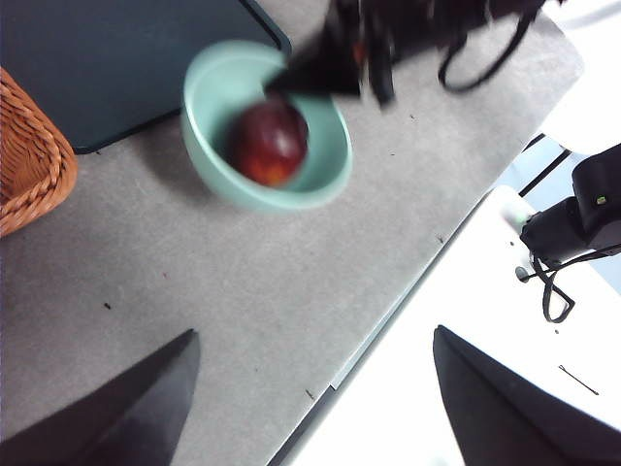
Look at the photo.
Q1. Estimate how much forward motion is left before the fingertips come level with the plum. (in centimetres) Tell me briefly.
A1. Around 22.0 cm to go.

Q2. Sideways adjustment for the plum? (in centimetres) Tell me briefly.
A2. Approximately 3.6 cm to the left.

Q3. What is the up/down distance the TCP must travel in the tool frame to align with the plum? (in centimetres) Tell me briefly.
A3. A correction of 2.0 cm up.

